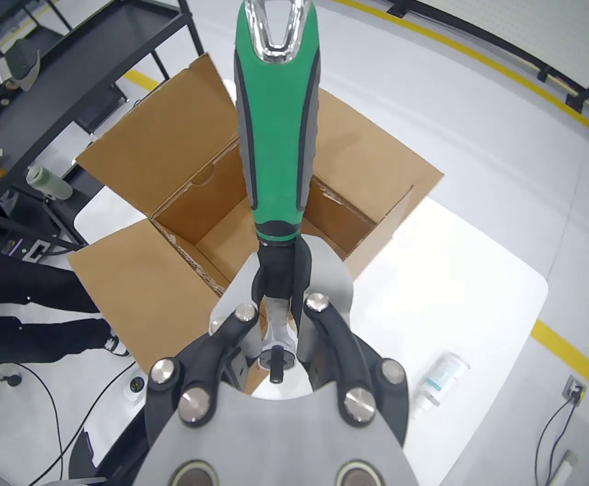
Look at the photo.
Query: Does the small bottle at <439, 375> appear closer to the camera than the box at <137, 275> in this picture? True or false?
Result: false
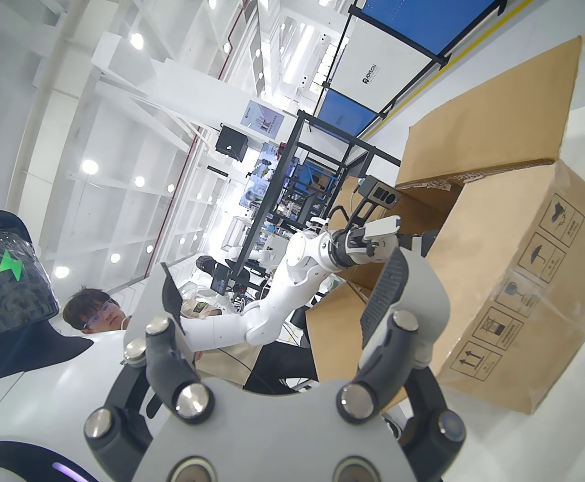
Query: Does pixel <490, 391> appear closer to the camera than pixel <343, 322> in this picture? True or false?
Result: true
